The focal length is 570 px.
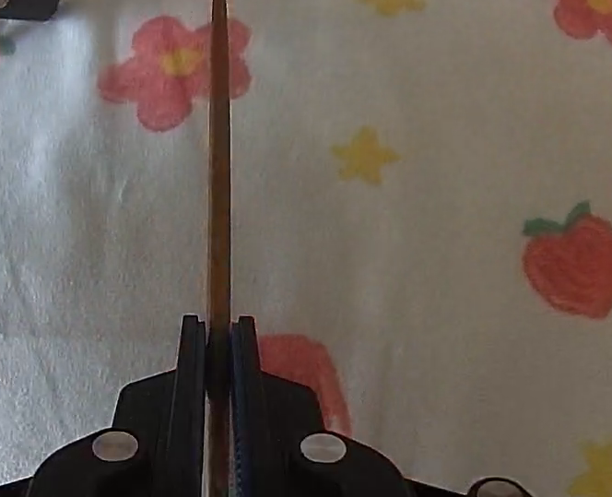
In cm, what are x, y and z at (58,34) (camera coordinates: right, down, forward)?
(-9.8, -8.6, 20.1)

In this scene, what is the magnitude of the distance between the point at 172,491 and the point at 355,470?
0.087ft

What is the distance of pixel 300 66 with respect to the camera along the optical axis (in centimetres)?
18.5

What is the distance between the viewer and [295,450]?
0.084 meters

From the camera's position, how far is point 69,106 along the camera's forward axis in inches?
7.28

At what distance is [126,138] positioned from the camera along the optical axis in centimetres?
17.7

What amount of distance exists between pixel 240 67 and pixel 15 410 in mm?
132

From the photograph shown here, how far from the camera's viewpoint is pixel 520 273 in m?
0.151

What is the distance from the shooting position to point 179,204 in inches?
6.53

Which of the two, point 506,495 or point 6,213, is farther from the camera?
point 6,213

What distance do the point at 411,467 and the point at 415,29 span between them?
0.469 ft

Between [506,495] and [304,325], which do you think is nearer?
[506,495]

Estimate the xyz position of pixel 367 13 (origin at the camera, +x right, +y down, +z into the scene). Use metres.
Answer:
(0.024, -0.085, 0.194)

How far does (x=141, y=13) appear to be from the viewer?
20.2 cm

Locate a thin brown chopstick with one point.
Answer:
(218, 126)

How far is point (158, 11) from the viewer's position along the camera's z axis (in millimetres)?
202

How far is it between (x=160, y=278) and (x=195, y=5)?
4.43 inches

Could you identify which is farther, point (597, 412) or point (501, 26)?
point (501, 26)
